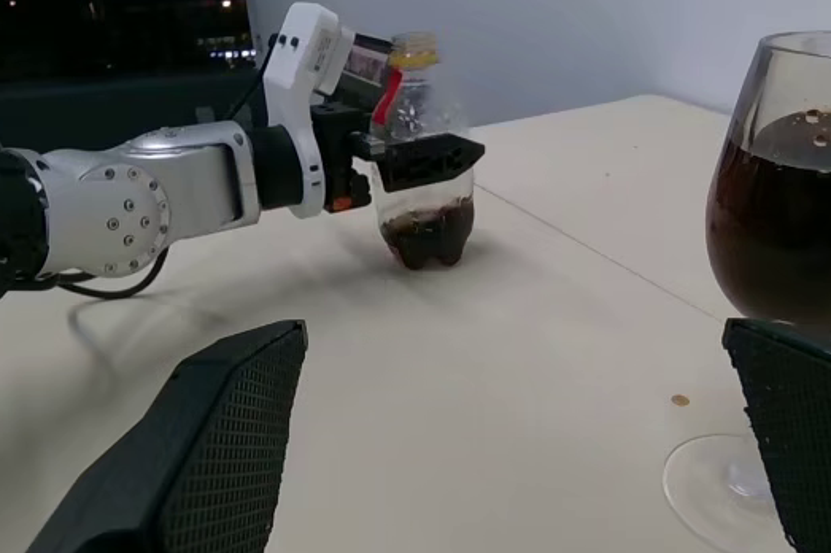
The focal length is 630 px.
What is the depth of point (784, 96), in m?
0.166
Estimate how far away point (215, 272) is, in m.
0.422
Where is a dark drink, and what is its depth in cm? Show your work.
Location: (420, 235)
Endpoints: (391, 247), (470, 229)
Apparent span = sqrt((470 - 391)^2 + (247 - 229)^2) = 81 px
Physical span: about 5.3 cm
Depth = focal length * physical span / apparent span = 630 * 5.3 / 81 = 41.2 cm
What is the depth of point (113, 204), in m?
0.285
